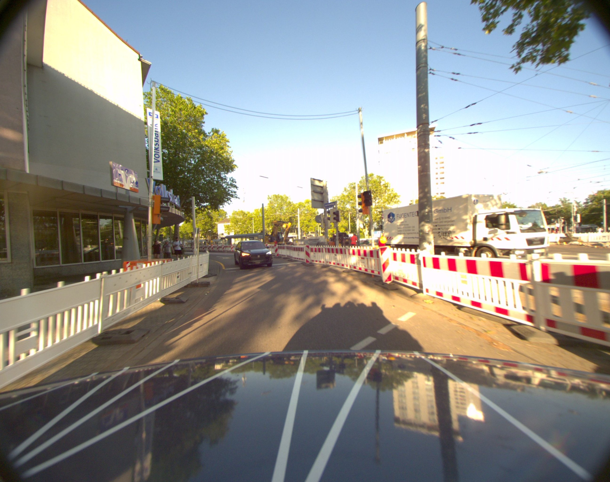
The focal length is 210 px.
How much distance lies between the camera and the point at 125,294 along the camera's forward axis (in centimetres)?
417

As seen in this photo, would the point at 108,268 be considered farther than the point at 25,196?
Yes

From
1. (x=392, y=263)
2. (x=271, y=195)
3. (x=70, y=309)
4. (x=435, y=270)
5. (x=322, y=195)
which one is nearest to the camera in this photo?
(x=70, y=309)

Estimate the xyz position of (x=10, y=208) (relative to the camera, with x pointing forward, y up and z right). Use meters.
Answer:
(6.21, 1.02, -8.58)

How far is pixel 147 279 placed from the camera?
197 inches

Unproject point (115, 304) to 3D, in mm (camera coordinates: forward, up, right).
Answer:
(3901, -1119, -3468)

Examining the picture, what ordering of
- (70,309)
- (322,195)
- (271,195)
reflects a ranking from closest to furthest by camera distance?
(70,309) < (322,195) < (271,195)

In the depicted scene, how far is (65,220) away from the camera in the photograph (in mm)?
9838

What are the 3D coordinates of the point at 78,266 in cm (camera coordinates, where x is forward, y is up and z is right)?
(997, -107, -1063)

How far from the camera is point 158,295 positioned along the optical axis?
5616mm

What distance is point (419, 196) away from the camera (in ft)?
35.8

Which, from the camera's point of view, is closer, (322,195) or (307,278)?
(307,278)

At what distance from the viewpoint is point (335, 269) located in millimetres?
10087

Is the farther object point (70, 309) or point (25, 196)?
point (25, 196)

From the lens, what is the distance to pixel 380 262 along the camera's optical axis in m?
6.17

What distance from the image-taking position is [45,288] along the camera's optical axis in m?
7.70

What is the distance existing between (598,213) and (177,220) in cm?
9894

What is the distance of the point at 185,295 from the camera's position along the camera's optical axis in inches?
277

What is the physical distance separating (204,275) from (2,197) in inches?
237

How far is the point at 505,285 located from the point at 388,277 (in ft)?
10.5

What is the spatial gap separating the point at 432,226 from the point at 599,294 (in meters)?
10.8

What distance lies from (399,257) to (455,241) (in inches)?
199

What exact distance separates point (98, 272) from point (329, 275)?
1153 centimetres
